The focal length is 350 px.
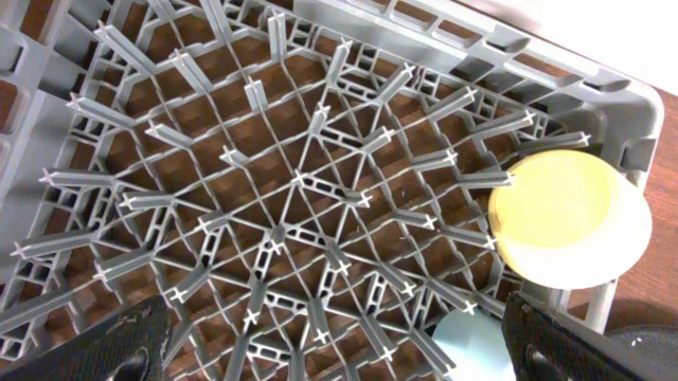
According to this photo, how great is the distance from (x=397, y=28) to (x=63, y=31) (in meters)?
0.272

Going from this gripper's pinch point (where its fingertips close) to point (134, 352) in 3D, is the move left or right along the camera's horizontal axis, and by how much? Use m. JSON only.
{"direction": "left", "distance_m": 0.046}

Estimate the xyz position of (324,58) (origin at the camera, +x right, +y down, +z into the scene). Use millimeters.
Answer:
(-14, -128, 332)

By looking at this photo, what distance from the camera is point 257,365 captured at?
0.323 meters

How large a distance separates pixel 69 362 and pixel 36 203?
1.037 ft

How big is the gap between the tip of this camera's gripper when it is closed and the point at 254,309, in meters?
0.233

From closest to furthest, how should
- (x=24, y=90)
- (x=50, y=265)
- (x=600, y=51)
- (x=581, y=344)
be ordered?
(x=581, y=344)
(x=24, y=90)
(x=50, y=265)
(x=600, y=51)

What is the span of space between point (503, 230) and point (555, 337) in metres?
0.233

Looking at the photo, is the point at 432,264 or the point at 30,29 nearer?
the point at 30,29

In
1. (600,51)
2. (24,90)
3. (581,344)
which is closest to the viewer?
(581,344)

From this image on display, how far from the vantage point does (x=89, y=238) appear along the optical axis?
0.298 m

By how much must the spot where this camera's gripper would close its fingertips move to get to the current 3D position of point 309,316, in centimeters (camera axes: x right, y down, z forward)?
(-2.6, 8.4, 22.6)

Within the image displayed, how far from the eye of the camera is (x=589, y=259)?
9.91 inches

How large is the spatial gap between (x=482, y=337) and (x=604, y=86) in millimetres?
241

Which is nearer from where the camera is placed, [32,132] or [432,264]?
[32,132]

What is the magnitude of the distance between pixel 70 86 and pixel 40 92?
4.3 cm

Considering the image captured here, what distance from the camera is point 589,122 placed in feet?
1.096

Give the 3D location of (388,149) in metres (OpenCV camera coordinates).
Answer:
(0.050, -0.042, 0.350)

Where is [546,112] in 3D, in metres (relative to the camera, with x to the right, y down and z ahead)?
(0.222, -0.084, 0.366)

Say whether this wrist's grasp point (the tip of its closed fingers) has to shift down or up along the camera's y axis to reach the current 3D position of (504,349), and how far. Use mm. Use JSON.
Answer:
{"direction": "down", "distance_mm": 93}

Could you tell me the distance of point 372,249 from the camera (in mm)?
339

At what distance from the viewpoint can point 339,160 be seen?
1.099 ft

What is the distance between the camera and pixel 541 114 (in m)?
0.359

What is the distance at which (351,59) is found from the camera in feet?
1.111

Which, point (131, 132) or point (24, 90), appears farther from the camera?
point (131, 132)

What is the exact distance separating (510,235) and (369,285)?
137 mm

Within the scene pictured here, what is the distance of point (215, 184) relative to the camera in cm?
32.7
